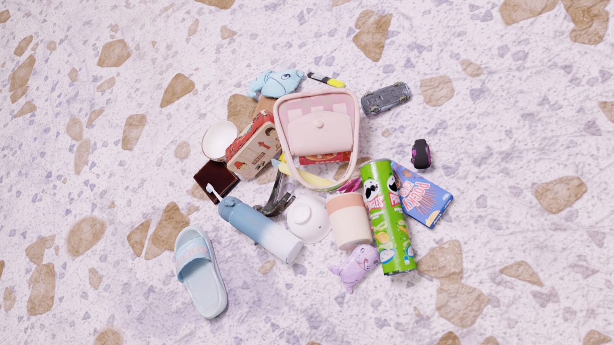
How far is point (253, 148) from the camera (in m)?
1.07
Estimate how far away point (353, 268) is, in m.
0.91
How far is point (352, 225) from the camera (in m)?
0.92
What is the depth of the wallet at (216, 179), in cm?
119.1
